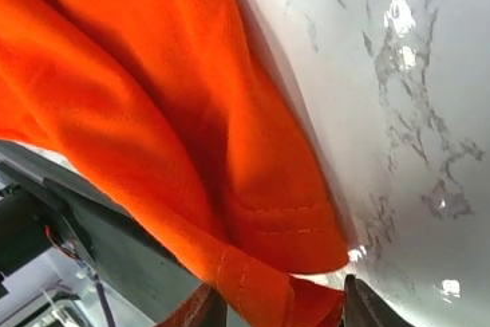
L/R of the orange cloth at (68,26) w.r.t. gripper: left
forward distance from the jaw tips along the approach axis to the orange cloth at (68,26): 2.0 in
